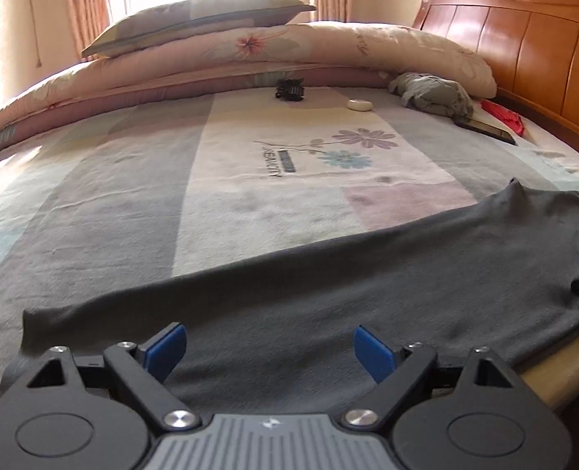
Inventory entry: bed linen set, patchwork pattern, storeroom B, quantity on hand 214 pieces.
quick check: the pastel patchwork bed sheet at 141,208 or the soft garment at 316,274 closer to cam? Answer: soft garment
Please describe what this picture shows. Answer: The picture shows a bed with a patterned pastel cover, a dark grey cloth laid across its near side, several small items further back, and a black gripper with blue pads in the foreground.
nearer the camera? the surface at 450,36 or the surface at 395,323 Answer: surface at 395,323
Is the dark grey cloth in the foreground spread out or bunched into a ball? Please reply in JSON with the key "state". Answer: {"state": "spread out"}
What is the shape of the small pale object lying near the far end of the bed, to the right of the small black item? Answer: The small pale object is round.
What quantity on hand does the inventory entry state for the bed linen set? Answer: The inventory entry states a quantity of 214 pieces.
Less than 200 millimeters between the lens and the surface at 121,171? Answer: no
